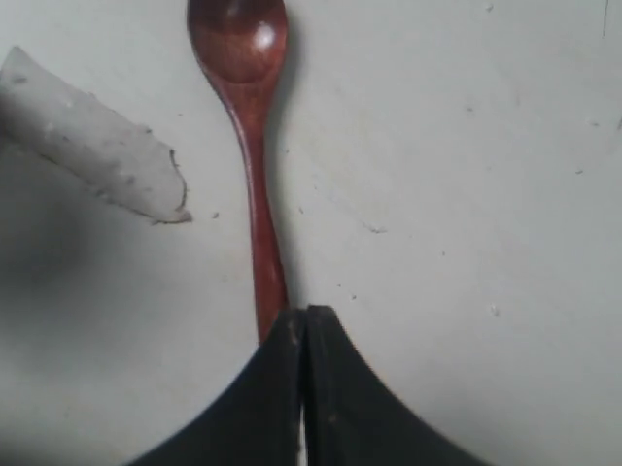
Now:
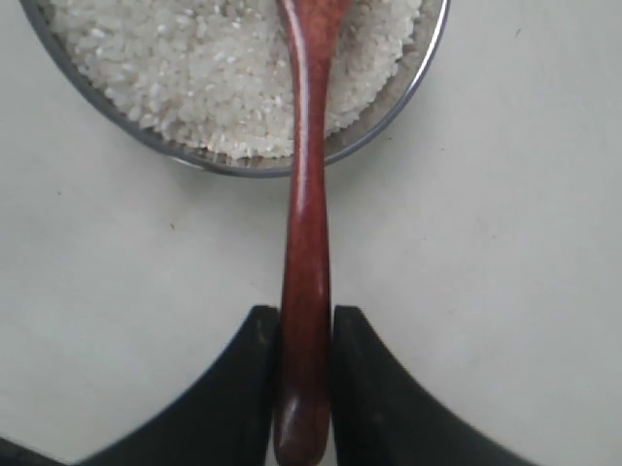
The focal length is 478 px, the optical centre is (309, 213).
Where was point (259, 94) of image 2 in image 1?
out of view
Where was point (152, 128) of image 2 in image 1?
out of view
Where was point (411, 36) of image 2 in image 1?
out of view
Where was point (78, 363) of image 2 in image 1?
out of view
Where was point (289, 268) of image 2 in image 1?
moved
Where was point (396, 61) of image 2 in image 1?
out of view
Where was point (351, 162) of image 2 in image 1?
out of view
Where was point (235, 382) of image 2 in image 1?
on the gripper
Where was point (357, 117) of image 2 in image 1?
out of view
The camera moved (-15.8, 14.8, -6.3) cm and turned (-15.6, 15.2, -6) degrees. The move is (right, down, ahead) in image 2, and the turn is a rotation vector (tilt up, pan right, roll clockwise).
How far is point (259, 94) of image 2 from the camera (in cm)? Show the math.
In image 1: out of view, so can't triangulate
Depth ≈ 15.9 cm
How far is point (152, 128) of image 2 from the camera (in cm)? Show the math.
In image 1: out of view, so can't triangulate
Depth ≈ 14.9 cm
